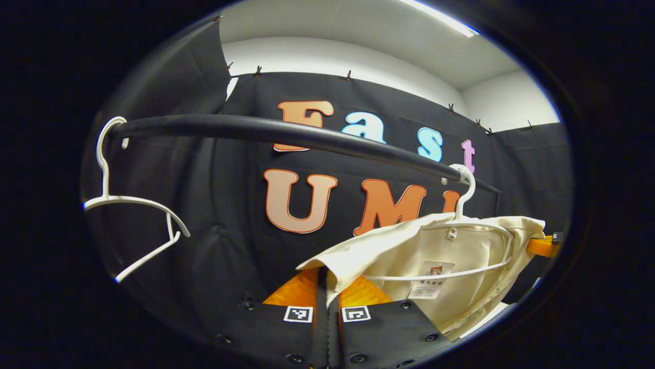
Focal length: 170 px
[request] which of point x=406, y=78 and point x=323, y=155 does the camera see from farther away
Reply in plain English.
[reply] Given point x=406, y=78 and point x=323, y=155, the farther one from the lens is point x=406, y=78.
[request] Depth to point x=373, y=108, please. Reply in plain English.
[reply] Looking through the camera, point x=373, y=108 is about 787 millimeters away.
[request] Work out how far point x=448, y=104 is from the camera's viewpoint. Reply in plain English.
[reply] Point x=448, y=104 is at a depth of 838 millimeters.
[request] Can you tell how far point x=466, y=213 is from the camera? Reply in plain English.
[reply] The z-distance from the camera to point x=466, y=213 is 739 millimeters.
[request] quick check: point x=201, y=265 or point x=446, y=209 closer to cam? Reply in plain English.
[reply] In the comparison between point x=201, y=265 and point x=446, y=209, the closer to the camera is point x=201, y=265.
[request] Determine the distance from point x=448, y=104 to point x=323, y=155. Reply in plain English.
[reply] distance from point x=448, y=104 to point x=323, y=155 is roughly 1099 millimeters
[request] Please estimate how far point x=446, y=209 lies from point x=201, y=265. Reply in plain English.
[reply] The distance from point x=446, y=209 to point x=201, y=265 is 1289 millimeters.
